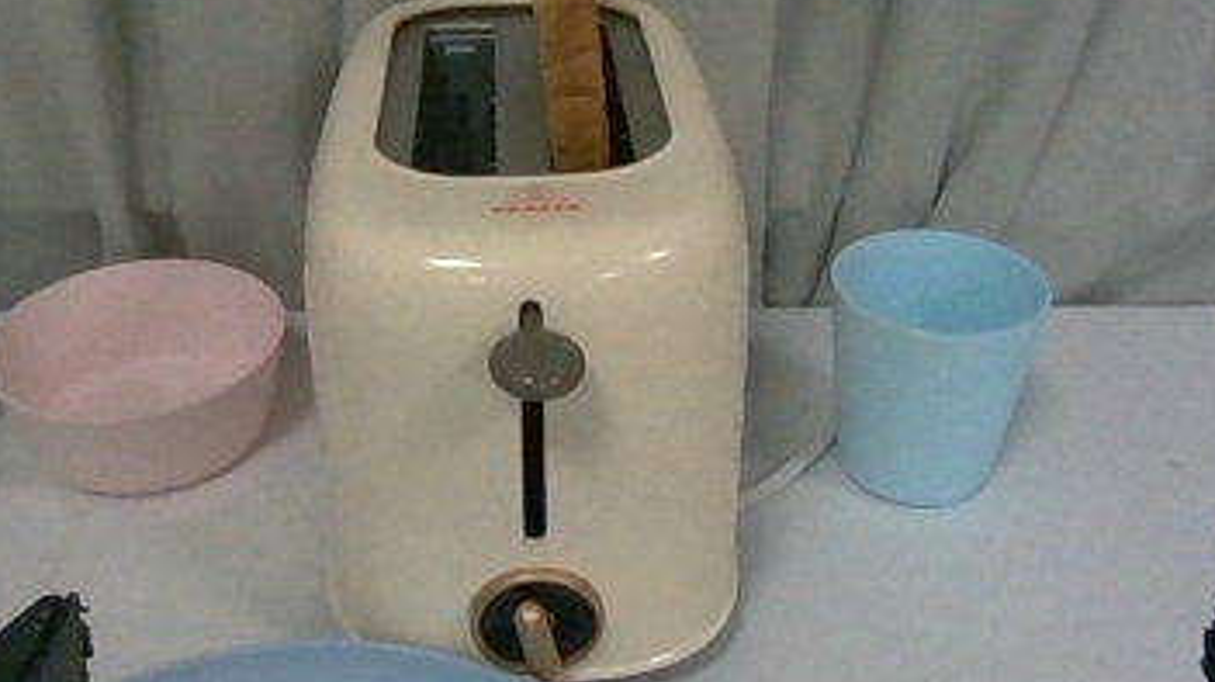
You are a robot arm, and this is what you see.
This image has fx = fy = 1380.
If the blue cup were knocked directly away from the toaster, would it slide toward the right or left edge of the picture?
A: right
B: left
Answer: A
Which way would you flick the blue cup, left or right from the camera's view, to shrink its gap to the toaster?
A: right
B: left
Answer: B
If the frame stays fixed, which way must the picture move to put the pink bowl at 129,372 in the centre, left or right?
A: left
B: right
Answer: B
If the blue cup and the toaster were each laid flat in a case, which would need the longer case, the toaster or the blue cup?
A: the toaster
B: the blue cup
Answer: A
